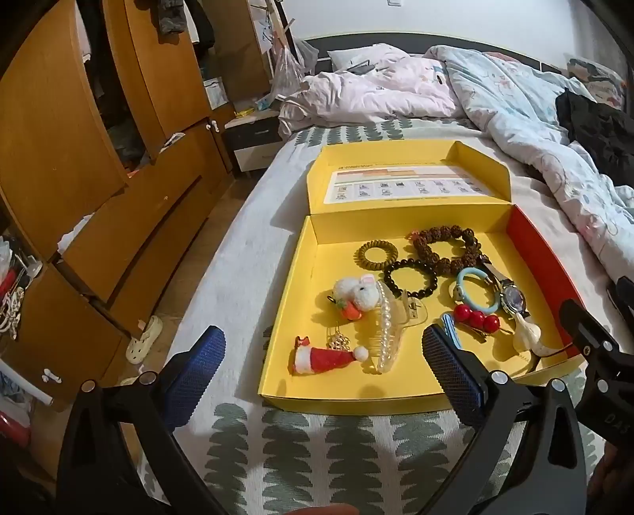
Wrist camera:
**Question:** Which of the two, the spot at pixel 459,108 or the spot at pixel 337,165, is further from the camera? Reply in plain English.
**Answer:** Between the spot at pixel 459,108 and the spot at pixel 337,165, the more distant from the lens is the spot at pixel 459,108.

**Question:** Check which of the spot at pixel 155,279 and the spot at pixel 485,278 is farther from the camera. Reply in plain English.
**Answer:** Of the spot at pixel 155,279 and the spot at pixel 485,278, the more distant from the viewpoint is the spot at pixel 155,279.

**Question:** Find the distance between the spot at pixel 194,297 and the camera. A rough figure will do. Reply in plain English.
**Answer:** The spot at pixel 194,297 has a depth from the camera of 37 centimetres.

**Question:** From the camera's point of view, is the spot at pixel 458,359 or the spot at pixel 206,113 farther away? Reply in plain English.
**Answer:** Of the spot at pixel 206,113 and the spot at pixel 458,359, the one farther from the camera is the spot at pixel 206,113.

**Question:** how far the spot at pixel 194,297 from the spot at pixel 458,359
A rough figure will do. Reply in plain English.
**Answer:** distance from the spot at pixel 194,297 to the spot at pixel 458,359 is roughly 39 centimetres

